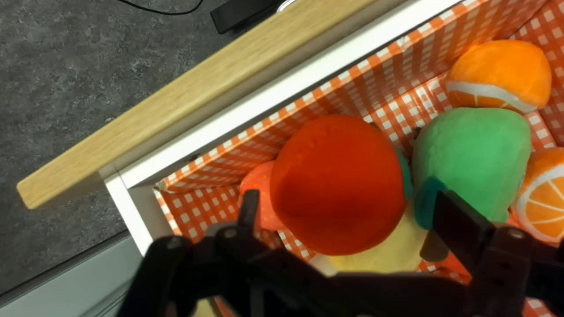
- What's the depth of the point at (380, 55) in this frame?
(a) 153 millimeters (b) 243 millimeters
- a
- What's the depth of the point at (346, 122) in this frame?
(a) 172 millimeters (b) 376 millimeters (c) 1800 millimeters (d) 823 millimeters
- a
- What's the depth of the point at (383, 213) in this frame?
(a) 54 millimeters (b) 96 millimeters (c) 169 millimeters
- c
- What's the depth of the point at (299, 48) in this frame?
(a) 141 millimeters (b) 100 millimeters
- a
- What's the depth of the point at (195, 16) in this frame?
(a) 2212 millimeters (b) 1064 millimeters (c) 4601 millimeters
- b
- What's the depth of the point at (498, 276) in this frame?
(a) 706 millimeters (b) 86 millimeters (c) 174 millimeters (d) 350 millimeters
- b
